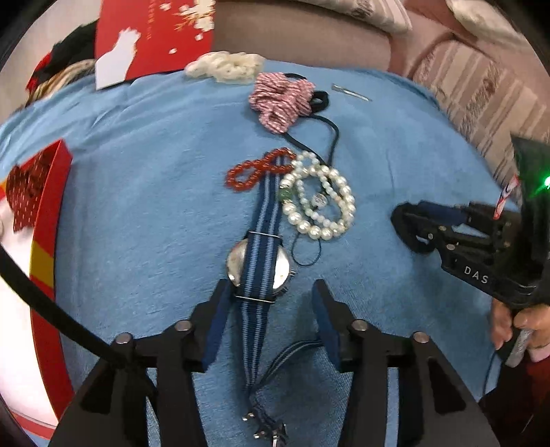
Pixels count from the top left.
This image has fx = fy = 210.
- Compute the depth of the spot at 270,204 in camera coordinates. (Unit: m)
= 0.156
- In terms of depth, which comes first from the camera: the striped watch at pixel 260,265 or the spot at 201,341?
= spot at 201,341
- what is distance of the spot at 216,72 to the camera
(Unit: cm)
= 23.5
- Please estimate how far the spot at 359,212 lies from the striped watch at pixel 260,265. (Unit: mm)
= 101
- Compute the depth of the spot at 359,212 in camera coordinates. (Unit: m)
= 0.171
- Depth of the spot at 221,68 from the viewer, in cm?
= 23.6
